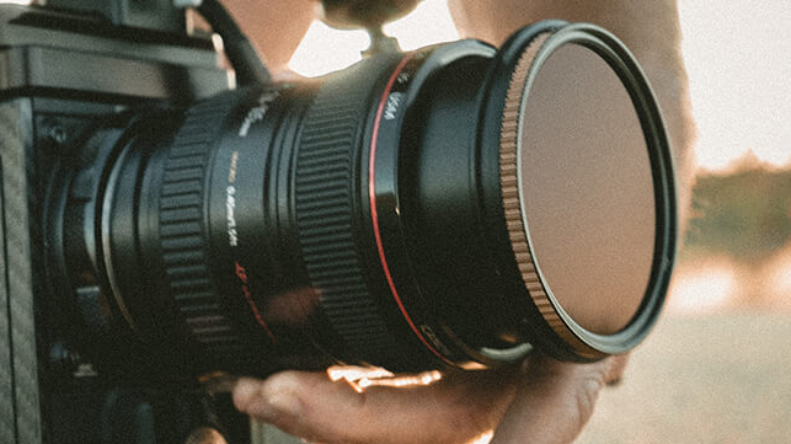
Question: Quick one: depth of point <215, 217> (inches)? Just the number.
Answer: 19.3

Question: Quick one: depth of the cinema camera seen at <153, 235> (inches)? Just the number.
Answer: 19.5

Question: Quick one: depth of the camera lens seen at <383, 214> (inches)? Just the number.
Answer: 18.3

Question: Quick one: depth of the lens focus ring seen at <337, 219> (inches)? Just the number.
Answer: 18.6

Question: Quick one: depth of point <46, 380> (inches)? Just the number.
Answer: 19.7

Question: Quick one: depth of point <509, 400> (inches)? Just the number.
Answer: 20.5

